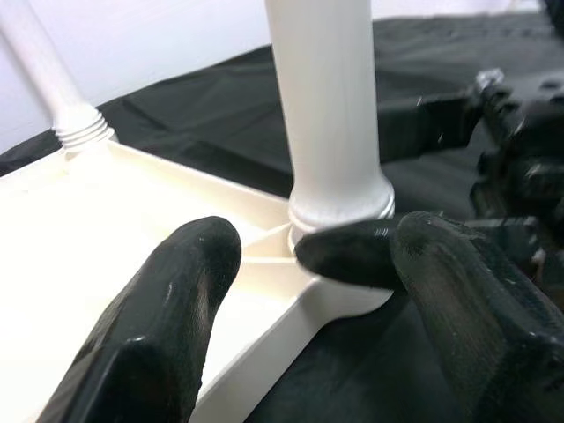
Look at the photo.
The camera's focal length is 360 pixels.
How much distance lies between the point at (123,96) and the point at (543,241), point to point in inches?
about 21.7 inches
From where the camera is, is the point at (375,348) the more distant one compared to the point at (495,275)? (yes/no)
yes
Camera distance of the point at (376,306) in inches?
about 6.6 inches
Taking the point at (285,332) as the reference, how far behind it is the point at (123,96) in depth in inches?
about 14.9 inches
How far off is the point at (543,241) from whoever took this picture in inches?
about 4.1 inches
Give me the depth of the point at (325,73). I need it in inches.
about 4.4 inches
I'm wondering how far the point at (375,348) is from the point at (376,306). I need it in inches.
about 0.8 inches
